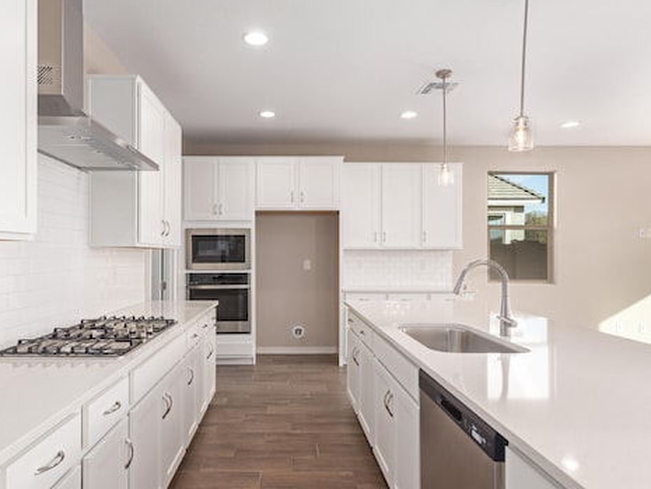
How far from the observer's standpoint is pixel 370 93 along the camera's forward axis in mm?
3946

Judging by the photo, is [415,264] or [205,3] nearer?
[205,3]

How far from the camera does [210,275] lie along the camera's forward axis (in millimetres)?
4835

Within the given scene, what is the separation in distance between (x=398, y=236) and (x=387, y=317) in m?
2.66

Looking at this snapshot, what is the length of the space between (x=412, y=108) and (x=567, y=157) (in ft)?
9.17

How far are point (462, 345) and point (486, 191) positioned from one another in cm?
382

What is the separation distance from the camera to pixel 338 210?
203 inches

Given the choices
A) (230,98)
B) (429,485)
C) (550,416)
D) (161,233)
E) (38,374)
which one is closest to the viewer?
(550,416)

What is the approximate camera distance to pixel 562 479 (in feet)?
2.80

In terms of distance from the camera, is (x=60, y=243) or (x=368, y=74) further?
(x=368, y=74)

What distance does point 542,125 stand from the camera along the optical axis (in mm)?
5071

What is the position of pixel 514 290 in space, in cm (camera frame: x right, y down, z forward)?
(240, 59, 600)

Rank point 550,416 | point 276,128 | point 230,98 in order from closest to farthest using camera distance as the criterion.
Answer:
1. point 550,416
2. point 230,98
3. point 276,128

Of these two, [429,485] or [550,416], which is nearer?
[550,416]

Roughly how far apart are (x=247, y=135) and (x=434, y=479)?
172 inches

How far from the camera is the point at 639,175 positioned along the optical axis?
6.14 meters

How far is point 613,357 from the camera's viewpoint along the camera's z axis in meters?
1.73

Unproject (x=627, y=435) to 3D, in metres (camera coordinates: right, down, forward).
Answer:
(0.63, 0.40, 1.01)

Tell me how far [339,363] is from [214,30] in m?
3.60

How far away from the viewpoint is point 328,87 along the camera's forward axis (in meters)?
3.78

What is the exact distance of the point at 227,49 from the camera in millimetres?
3015

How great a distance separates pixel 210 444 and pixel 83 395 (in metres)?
1.89

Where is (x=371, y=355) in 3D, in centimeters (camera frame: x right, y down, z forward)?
(27, 66, 271)
